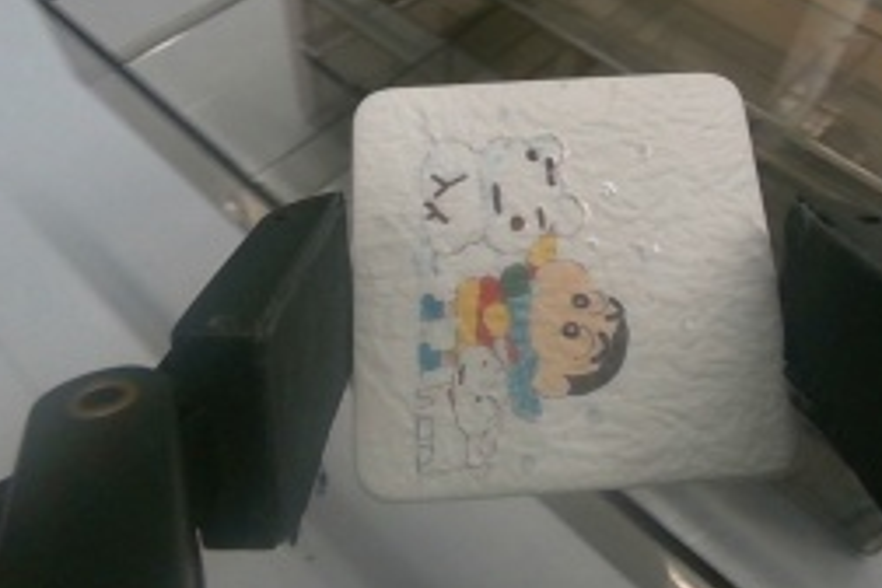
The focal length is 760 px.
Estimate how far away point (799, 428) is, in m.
0.084
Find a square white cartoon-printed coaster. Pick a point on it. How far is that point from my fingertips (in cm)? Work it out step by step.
Where the fingertips would meet: pixel (559, 249), depth ≈ 11.2 cm
Square white cartoon-printed coaster: pixel (568, 341), depth ≈ 8.6 cm
Ahead = object depth - fingertip depth = 8.6 - 11.2 = -2.6 cm
Right of the fingertips ≈ -0.1 cm
Down from the fingertips ≈ 0.9 cm
Distance = √(ahead² + right² + down²) = √((-2.6)² + (-0.1)² + 0.9²) = 2.8 cm
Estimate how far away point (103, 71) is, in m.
0.174
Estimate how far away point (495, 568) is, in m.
0.197
